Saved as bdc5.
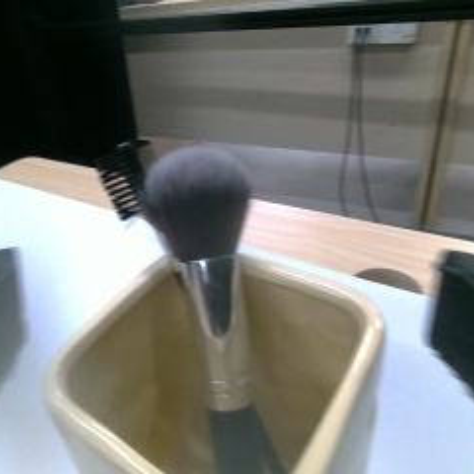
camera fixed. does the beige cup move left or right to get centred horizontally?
Right.
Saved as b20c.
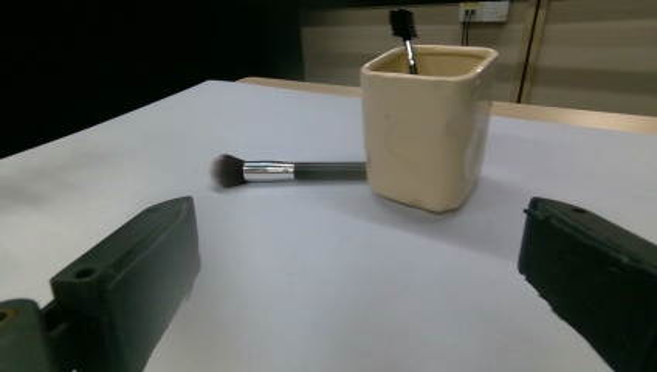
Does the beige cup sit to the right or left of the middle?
Right.
